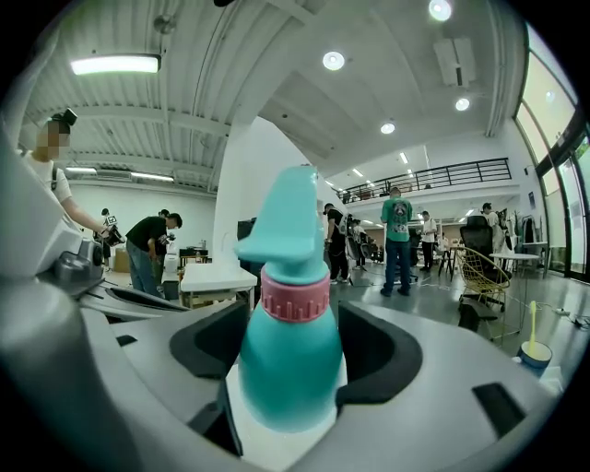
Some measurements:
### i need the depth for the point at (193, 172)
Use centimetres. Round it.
293 cm.

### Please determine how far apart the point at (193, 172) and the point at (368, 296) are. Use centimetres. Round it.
452 cm.

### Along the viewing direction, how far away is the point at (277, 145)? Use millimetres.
2824 mm.

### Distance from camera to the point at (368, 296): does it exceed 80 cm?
Yes.

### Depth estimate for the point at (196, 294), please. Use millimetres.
689 mm.

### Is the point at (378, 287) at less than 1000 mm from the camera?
No.

